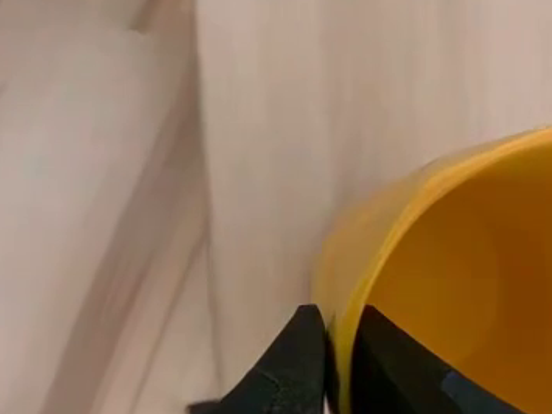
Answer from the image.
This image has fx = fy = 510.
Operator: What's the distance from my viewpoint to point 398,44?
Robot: 21.8 centimetres
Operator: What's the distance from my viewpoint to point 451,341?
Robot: 16.2 centimetres
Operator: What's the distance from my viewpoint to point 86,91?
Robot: 32.3 centimetres
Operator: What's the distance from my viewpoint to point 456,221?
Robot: 15.4 centimetres
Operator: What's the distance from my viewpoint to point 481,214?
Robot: 15.0 centimetres
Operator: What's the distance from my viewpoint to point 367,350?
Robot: 8.3 centimetres
